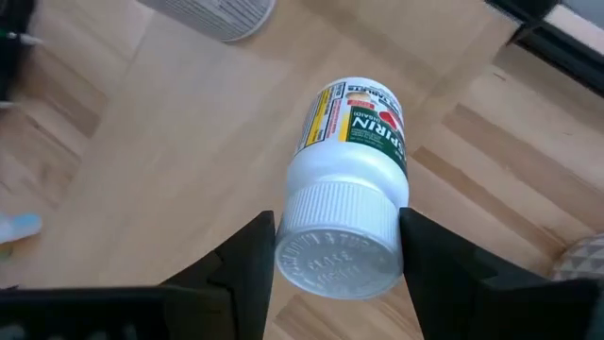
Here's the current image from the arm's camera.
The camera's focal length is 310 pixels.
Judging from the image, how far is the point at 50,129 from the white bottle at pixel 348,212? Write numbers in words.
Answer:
Fifty-two centimetres
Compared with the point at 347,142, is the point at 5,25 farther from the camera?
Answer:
Yes
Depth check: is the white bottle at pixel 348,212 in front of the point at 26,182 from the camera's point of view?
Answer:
Yes
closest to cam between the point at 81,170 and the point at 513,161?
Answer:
The point at 81,170
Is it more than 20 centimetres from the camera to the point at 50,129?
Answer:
Yes
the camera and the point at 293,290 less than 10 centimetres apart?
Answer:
No
